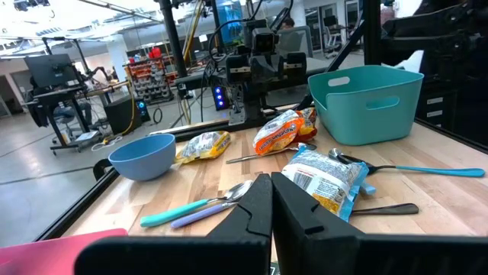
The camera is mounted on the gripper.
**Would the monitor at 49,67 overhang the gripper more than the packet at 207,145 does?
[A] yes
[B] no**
[A]

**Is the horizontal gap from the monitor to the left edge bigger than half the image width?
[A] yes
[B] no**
[B]

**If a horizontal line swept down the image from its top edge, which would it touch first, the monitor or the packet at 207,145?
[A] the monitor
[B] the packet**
[A]

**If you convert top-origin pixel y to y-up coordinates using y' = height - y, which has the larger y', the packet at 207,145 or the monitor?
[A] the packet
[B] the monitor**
[B]

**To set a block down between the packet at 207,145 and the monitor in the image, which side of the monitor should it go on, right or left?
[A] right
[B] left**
[A]

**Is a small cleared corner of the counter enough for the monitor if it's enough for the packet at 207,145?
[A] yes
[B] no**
[B]

